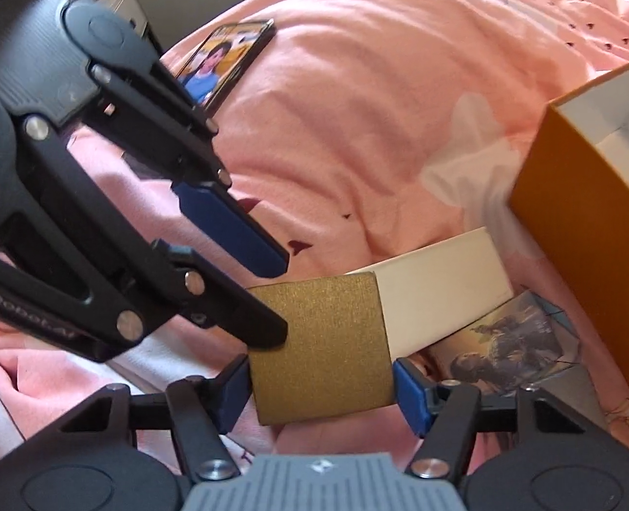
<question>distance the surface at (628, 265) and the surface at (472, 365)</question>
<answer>12.6 cm.</answer>
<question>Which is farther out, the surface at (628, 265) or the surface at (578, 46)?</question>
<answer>The surface at (578, 46).</answer>
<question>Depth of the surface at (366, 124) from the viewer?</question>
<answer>24.1 cm.</answer>
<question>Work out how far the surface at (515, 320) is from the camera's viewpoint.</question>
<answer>22.7 cm.</answer>
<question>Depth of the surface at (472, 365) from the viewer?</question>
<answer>22.5 cm.</answer>
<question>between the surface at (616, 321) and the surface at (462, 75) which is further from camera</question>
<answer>The surface at (462, 75).</answer>
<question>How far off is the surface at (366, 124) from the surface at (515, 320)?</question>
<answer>17.3 cm.</answer>
